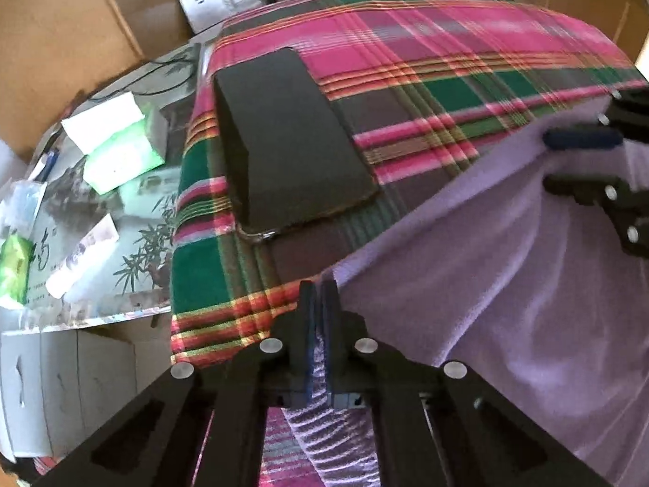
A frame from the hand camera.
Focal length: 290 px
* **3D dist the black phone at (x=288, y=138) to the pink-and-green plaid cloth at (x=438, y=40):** 197 mm
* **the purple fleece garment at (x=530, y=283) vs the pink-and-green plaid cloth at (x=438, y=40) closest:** the purple fleece garment
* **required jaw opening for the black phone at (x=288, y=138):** 81 mm
